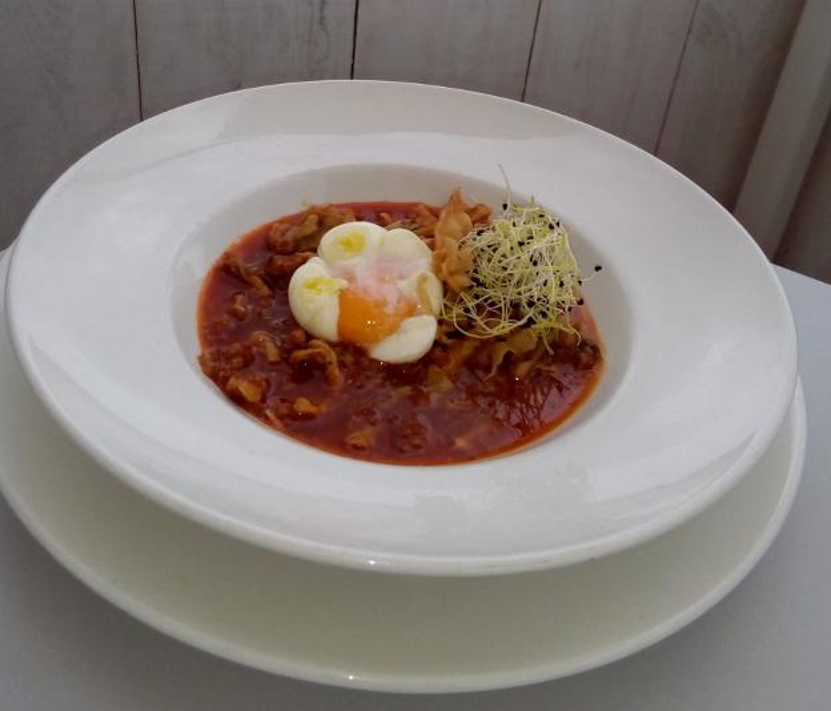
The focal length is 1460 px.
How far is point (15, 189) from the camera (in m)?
0.723
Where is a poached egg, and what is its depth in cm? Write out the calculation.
Location: (370, 292)
Edges: (300, 266), (437, 316)
Apparent size = √((437 − 300)² + (316 − 266)²) = 146 px
Real size ≈ 5.5 cm
Distance = focal length × real size ÷ apparent size = 1460 × 5.5 ÷ 146 = 55.0 cm
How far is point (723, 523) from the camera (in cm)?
44.7
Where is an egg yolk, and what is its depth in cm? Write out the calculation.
Location: (370, 316)
Edges: (338, 318), (414, 312)
Apparent size = √((414 − 338)² + (318 − 312)²) = 76 px
Real size ≈ 2.8 cm
Distance = focal length × real size ÷ apparent size = 1460 × 2.8 ÷ 76 = 53.8 cm
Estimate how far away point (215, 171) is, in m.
0.567
